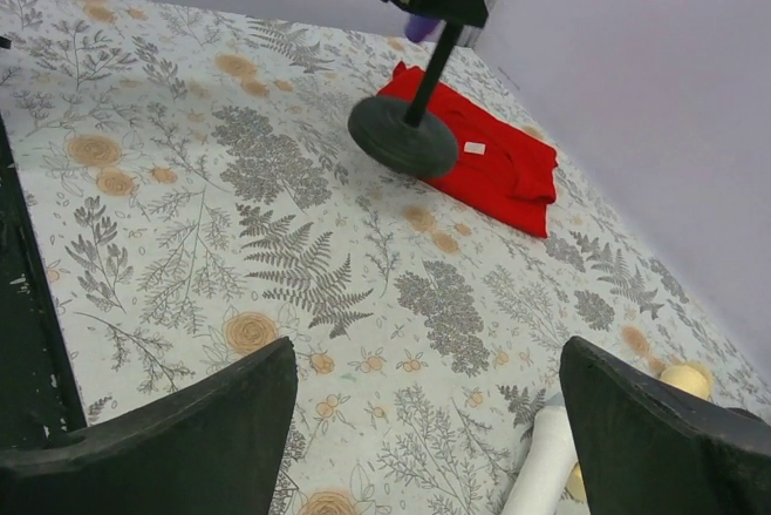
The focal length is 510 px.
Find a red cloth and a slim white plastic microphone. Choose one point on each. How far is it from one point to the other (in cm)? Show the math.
Red cloth: pixel (499, 181), depth ≈ 63.9 cm
Slim white plastic microphone: pixel (551, 439), depth ≈ 39.9 cm
Gap across the image ≈ 25.3 cm
Depth gap = 63.9 - 39.9 = 24.0 cm
Total distance = √(gap across the image² + depth gap²) = √(25.3² + 24.0²) = 34.9 cm
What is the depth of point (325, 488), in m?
0.335
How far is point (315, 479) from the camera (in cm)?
33.7
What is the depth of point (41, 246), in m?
0.353
